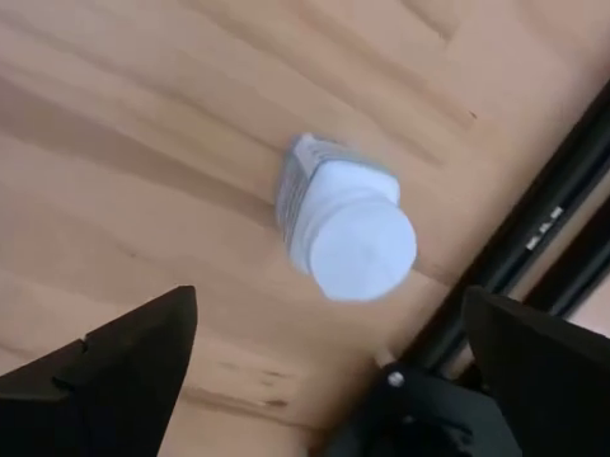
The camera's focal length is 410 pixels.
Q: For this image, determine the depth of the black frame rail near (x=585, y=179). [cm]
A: About 23.0 centimetres from the camera.
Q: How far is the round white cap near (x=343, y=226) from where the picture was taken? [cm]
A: Depth: 14.6 centimetres.
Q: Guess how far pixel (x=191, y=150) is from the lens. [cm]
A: It's roughly 20.3 centimetres from the lens.
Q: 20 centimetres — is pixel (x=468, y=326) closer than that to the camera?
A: yep
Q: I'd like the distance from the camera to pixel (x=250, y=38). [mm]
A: Around 188 millimetres.
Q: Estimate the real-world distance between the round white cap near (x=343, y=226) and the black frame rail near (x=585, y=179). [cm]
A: Just about 16.6 centimetres.
